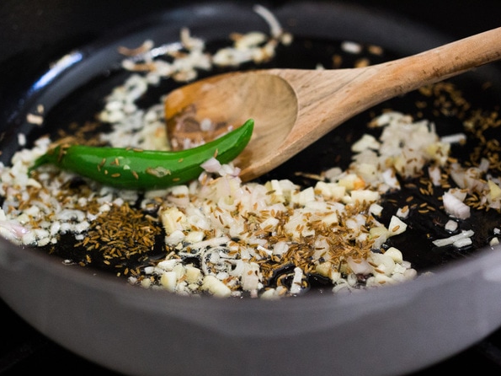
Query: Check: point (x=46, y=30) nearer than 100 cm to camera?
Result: yep
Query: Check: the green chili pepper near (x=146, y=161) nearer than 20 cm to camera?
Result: nope
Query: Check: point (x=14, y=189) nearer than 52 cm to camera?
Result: yep
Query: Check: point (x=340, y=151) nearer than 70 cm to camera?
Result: yep
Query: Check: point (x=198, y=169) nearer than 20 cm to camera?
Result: nope
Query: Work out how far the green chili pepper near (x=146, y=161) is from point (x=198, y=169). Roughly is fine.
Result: Around 2 cm.
